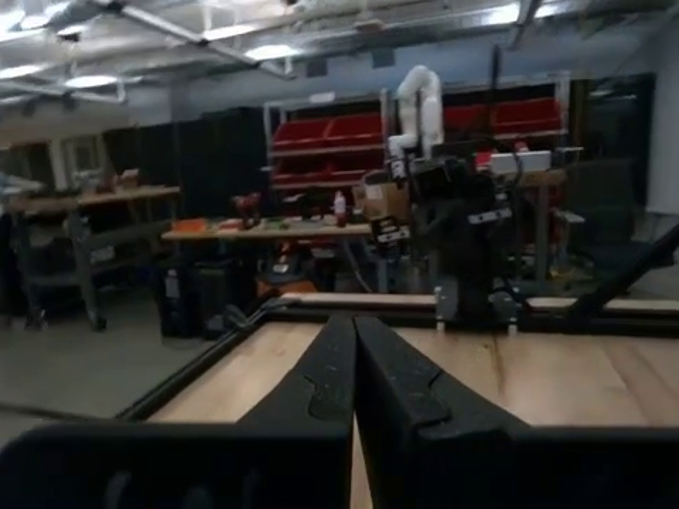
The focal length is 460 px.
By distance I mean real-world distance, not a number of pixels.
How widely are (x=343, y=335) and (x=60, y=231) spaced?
4.235 metres

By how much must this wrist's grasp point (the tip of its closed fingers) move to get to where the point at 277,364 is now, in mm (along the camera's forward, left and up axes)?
(550, 95, -139)

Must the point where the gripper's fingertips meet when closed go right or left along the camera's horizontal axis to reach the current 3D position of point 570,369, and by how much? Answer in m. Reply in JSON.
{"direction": "right", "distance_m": 0.282}

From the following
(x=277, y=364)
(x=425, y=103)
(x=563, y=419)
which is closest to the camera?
(x=563, y=419)

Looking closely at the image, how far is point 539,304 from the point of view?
778 mm

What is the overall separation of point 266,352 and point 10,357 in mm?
3250

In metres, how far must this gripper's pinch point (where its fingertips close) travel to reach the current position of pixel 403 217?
0.517

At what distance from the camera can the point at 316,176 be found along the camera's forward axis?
12.263 ft

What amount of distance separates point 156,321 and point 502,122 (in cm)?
312.7

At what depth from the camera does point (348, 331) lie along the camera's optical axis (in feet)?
0.304

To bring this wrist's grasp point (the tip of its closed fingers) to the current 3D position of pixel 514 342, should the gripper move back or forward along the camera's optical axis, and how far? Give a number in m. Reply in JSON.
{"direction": "forward", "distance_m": 0.556}

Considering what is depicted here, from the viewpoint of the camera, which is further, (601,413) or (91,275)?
(91,275)

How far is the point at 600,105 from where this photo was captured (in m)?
4.069

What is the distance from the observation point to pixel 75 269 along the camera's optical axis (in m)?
3.527

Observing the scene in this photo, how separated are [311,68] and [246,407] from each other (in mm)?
4982

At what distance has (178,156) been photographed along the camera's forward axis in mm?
4298

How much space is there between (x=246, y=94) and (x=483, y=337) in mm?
4951

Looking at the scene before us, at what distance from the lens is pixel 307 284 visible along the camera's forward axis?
3.069 meters

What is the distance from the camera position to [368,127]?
3.613 meters

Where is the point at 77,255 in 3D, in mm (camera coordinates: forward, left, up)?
(3450, 2044, -6)

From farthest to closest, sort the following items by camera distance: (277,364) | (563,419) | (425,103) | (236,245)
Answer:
(236,245), (425,103), (277,364), (563,419)

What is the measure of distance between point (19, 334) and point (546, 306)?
400.7cm

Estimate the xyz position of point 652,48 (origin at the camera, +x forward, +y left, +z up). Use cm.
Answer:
(401.5, -266.2, 175.2)

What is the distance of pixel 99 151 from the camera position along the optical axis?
14.847ft

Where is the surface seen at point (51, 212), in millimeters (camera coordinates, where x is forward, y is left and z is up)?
(3556, 2320, 336)

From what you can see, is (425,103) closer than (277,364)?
No

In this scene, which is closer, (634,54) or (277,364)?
(277,364)
